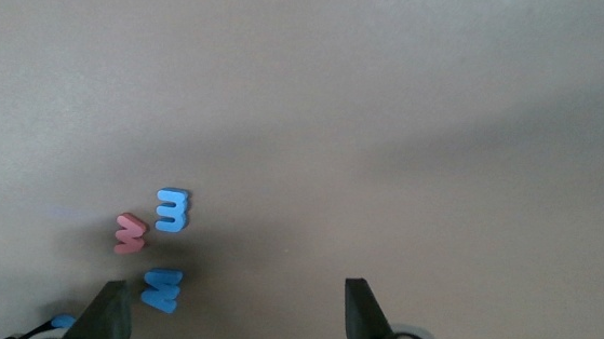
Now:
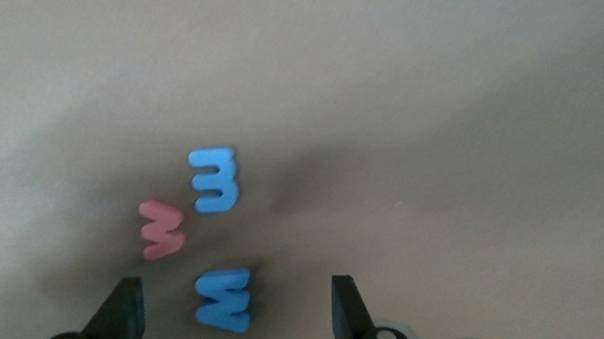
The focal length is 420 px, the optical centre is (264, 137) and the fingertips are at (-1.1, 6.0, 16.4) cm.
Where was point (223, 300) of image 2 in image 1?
[161, 290]
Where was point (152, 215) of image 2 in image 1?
[125, 225]
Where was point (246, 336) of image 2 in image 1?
[172, 315]
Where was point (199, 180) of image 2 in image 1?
[161, 209]
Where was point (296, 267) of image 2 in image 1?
[214, 276]
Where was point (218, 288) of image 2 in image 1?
[159, 281]
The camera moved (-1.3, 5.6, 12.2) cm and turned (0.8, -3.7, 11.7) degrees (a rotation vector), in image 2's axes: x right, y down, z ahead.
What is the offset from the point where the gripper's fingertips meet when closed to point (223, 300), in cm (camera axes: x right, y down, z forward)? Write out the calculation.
Match in image 1: (161, 290)
Lens distortion: small
With the camera's turn undone = (161, 290) rotated by (-0.8, 3.7, -11.7) degrees = (222, 310)
Shift in y = 310 − 300 = 10 px
Pixels from centre = 310 − 137 = 173 px
Depth = (focal length × move down − pixels from centre × move ahead) ÷ shift = (420 × 5.6 − 173 × 12.2) ÷ 10 = (2352 − 2110.6) ÷ 10 = 241.4 ÷ 10 = 24.1 cm
Right of the camera = (x − centre x) × depth ÷ focal length = (223 − 264) × 24.1 ÷ 420 = -2.4 cm
Down from the camera = (y − centre y) × depth ÷ focal length = (300 − 137) × 24.1 ÷ 420 = 9.4 cm
Offset = (right, down, depth) − fingertips = (-2.4, 9.4, 24.1) − (-1.1, 6.0, 16.4) = (-1.3, 3.4, 7.7) cm
If I closed now, would that point be between the fingertips? no
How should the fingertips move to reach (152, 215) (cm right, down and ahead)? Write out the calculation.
Match in image 1: (125, 225)
Lens distortion: small
With the camera's turn undone = (125, 225) rotated by (-0.8, 3.7, -11.7) degrees = (175, 253)
Shift in y = 253 − 215 = 38 px
Pixels from centre = 253 − 137 = 116 px
Depth = (focal length × move down − pixels from centre × move ahead) ÷ shift = (420 × 5.6 − 116 × 12.2) ÷ 38 = (2352 − 1415.2) ÷ 38 = 936.8 ÷ 38 = 24.7 cm
Right of the camera = (x − centre x) × depth ÷ focal length = (152 − 264) × 24.7 ÷ 420 = -6.6 cm
Down from the camera = (y − centre y) × depth ÷ focal length = (215 − 137) × 24.7 ÷ 420 = 4.6 cm
Offset = (right, down, depth) − fingertips = (-6.6, 4.6, 24.7) − (-1.1, 6.0, 16.4) = (-5.5, -1.4, 8.3) cm
If I closed now, would that point be between the fingertips? no
